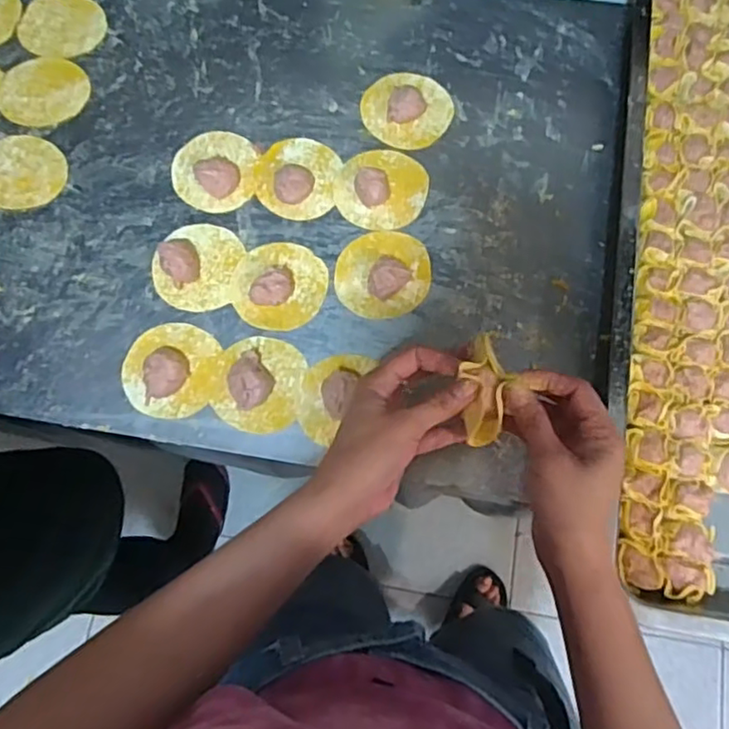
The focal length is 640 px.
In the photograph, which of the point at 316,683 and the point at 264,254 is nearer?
the point at 316,683

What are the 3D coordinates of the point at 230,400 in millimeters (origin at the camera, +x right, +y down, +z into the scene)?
(-108, 26, 530)

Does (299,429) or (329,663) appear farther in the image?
(299,429)

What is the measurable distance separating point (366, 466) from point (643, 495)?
21.5 centimetres

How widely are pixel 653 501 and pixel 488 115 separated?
358mm

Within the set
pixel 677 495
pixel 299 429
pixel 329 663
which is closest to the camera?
pixel 329 663

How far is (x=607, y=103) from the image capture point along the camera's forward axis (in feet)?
1.830

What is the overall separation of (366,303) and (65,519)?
15.91 inches

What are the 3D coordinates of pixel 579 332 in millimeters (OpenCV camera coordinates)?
(179, -29, 521)

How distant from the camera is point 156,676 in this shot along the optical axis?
33.9 cm

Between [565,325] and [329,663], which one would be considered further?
[565,325]

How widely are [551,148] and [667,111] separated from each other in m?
0.099

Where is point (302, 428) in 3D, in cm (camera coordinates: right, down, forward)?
(-4.9, 4.8, 52.1)

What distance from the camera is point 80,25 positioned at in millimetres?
608

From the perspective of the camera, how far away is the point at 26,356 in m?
0.551

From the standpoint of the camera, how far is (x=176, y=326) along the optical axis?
1.788 feet

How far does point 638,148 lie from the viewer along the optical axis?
497mm

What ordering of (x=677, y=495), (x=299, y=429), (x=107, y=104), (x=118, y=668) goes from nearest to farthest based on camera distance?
(x=118, y=668)
(x=677, y=495)
(x=299, y=429)
(x=107, y=104)

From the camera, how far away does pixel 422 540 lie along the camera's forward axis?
1.282 m

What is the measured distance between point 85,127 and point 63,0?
15.0cm

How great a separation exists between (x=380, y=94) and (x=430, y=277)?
0.187m

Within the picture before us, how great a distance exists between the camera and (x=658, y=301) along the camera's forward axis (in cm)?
49.1

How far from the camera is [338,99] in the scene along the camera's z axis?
0.579 meters
